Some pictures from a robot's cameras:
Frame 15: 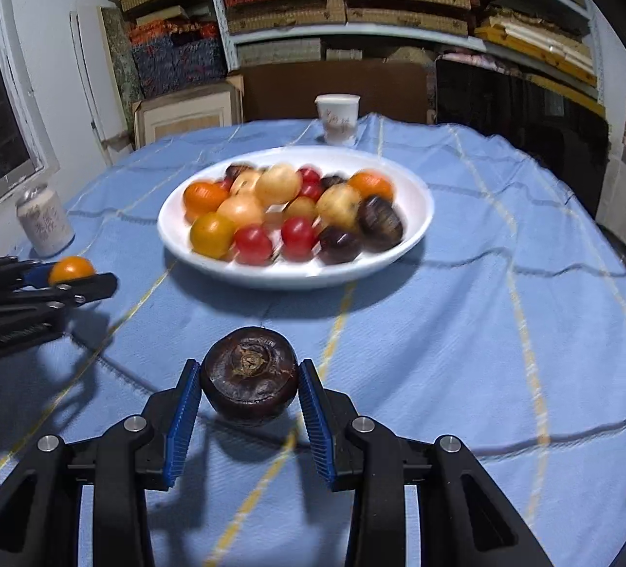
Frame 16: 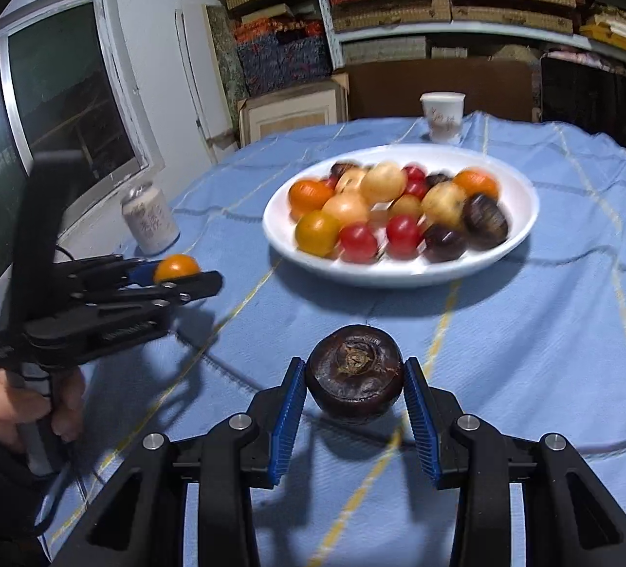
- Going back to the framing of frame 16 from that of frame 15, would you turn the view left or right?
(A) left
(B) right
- A
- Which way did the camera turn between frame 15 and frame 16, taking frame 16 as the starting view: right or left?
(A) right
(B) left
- A
